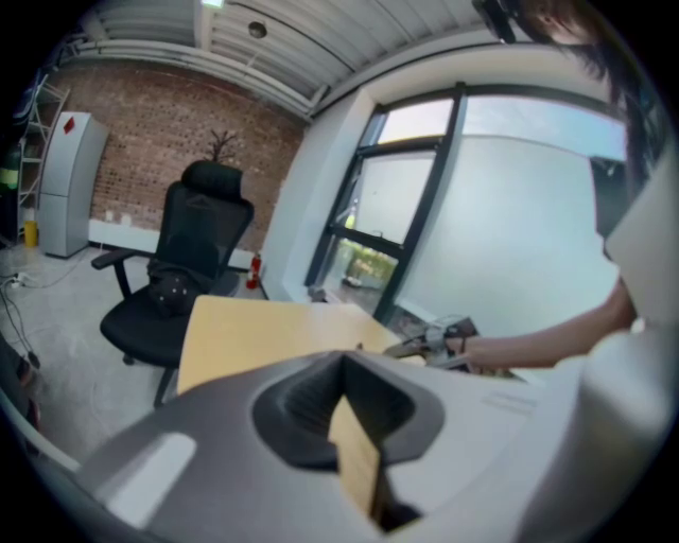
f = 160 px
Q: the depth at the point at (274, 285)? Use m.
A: Roughly 1.656 m.
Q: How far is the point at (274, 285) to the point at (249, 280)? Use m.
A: I'd say 0.470 m.
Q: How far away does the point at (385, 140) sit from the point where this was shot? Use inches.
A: About 52.8 in.
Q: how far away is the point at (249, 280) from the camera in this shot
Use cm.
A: I'd estimate 185.5 cm.
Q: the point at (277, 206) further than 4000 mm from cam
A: No
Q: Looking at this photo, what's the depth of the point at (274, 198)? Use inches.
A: About 84.8 in from the camera.
